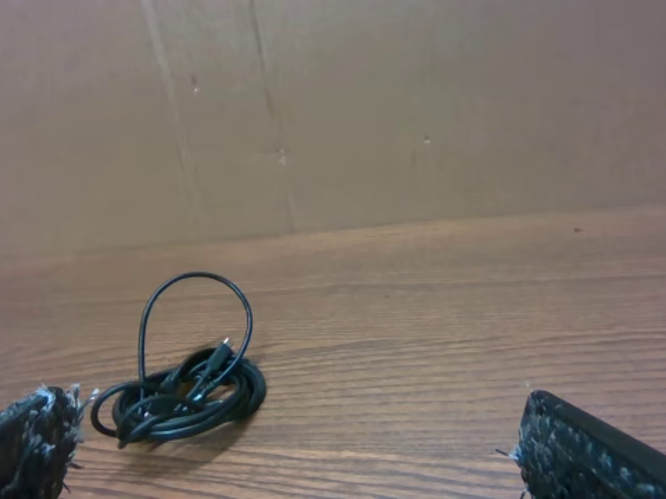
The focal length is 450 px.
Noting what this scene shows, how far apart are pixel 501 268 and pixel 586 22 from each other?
0.284 metres

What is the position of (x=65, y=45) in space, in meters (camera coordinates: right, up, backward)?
(-0.362, 0.277, -0.581)

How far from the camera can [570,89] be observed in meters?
0.532

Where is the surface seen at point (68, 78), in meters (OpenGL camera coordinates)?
(-0.369, 0.239, -0.600)

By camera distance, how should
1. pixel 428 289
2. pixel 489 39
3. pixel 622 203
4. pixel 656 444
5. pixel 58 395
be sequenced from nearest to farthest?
pixel 58 395 < pixel 656 444 < pixel 428 289 < pixel 489 39 < pixel 622 203

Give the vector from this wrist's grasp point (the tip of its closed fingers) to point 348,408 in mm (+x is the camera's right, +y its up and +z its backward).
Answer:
(18, -86, -247)

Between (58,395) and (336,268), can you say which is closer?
(58,395)

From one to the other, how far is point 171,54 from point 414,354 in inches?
18.83

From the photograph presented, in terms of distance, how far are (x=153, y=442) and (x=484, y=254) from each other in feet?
1.270

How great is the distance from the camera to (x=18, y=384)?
422 millimetres

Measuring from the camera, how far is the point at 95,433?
35.2cm

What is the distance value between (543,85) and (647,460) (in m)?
0.552

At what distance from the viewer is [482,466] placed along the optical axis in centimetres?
28.5

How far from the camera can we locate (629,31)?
0.501 m

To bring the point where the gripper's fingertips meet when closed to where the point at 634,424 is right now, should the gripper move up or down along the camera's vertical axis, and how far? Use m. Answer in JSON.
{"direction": "down", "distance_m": 0.078}

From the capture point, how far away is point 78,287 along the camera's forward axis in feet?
1.968

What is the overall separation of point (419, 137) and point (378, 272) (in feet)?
0.612

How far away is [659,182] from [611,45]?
178 millimetres

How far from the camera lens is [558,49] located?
51.6 cm

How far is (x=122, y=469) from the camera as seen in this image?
0.316 m

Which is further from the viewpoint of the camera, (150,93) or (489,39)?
(150,93)

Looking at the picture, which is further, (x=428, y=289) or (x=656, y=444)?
(x=428, y=289)

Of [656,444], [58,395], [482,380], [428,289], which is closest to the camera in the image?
[58,395]

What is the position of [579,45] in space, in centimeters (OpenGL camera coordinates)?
(27.2, 22.7, -51.2)

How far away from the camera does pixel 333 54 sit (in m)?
0.548

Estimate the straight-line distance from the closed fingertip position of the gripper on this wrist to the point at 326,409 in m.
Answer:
0.263

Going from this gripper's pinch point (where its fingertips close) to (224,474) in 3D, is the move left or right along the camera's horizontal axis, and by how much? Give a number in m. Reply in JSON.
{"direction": "left", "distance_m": 0.068}
